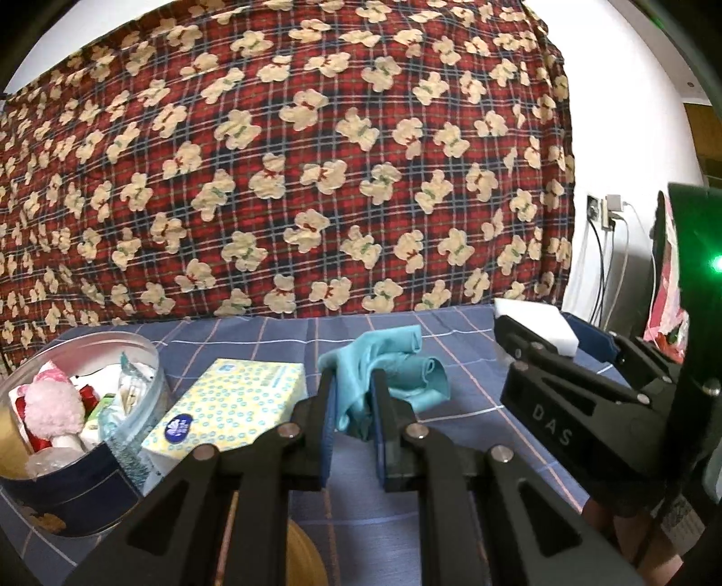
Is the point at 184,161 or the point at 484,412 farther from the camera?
the point at 184,161

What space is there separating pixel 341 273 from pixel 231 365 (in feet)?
0.96

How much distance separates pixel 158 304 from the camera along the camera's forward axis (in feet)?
1.42

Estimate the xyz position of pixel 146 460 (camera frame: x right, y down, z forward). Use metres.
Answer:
(-0.153, 0.112, 0.138)

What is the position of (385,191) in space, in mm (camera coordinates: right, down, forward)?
(55, -201, 443)

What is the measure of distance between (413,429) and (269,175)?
42.7 cm

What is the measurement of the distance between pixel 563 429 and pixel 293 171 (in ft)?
1.48

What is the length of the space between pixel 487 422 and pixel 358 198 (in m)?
0.38

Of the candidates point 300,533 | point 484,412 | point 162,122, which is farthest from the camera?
point 162,122

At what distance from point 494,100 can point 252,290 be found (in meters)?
0.62

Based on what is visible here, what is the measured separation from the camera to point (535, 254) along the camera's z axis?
53.2cm

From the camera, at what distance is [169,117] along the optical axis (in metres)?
0.31

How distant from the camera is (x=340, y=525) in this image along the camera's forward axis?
5.46 inches

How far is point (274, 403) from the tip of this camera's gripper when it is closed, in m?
0.09

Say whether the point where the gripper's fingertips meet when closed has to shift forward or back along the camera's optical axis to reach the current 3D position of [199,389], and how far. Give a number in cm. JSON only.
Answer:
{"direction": "forward", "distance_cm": 6.3}

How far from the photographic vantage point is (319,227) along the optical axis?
0.44 m

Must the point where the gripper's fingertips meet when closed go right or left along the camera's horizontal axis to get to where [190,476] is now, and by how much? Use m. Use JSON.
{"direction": "left", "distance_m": 0.041}

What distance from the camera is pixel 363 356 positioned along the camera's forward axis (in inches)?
4.75

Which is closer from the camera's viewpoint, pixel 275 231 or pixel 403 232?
pixel 275 231

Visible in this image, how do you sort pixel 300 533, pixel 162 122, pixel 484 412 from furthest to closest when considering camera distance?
pixel 162 122 > pixel 484 412 > pixel 300 533

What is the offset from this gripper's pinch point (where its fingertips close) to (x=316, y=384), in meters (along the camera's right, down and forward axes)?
(-0.040, 0.049, 0.162)

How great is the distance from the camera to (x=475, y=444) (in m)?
0.20

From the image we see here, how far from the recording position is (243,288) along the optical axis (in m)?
0.46

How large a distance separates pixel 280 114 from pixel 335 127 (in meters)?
0.09

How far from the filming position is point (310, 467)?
0.07 m

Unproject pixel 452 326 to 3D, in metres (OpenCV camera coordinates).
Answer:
(0.170, 0.031, 0.448)

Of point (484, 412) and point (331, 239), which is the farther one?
point (331, 239)
